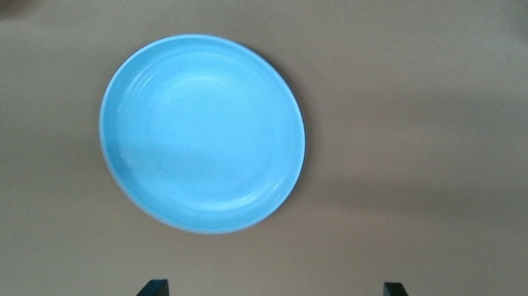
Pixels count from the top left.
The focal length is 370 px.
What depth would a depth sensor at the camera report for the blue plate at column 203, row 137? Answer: 370 mm
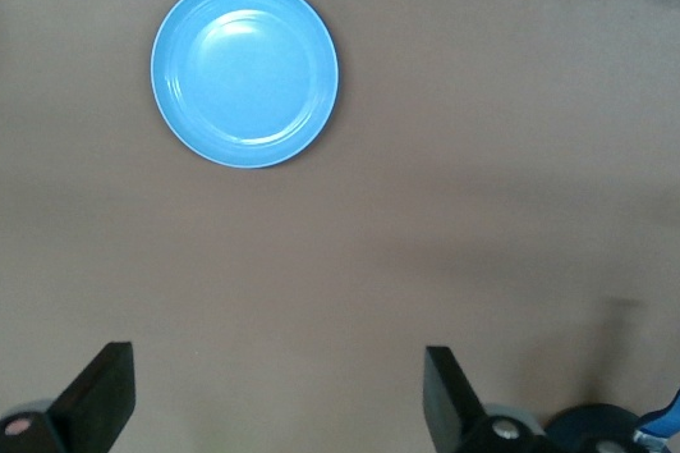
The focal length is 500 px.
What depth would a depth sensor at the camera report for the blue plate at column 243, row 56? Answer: 533 mm
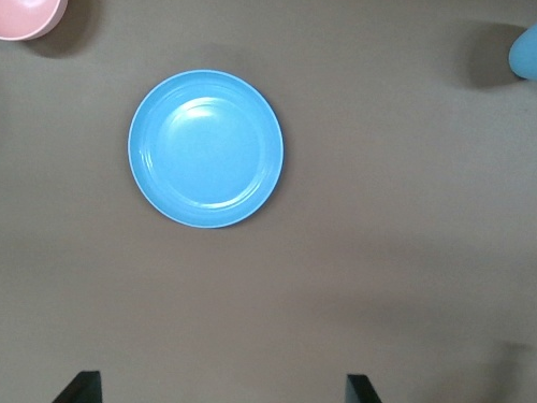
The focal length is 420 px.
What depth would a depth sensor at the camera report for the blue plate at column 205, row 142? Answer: 544 mm
